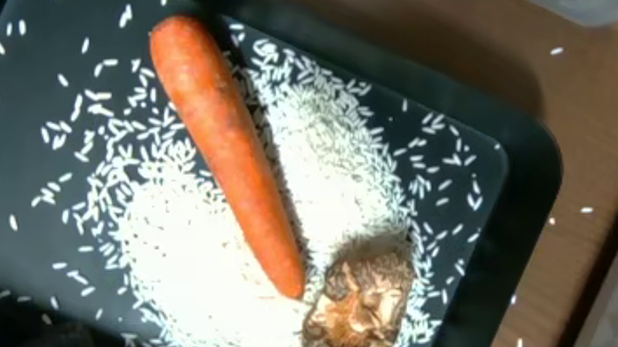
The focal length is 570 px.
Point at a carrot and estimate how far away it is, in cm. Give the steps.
Pixel: (189, 61)
Edge pixels: (166, 19), (303, 292)
Size in pixels = √((303 - 166)² + (292 - 19)²) = 305 px
True size ≈ 13.3 cm
Distance from the camera = focal length × true size / size in pixels = 570 × 13.3 / 305 = 24.9 cm
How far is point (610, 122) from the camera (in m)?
0.29
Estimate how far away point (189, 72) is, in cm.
23.9
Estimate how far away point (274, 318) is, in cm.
26.9
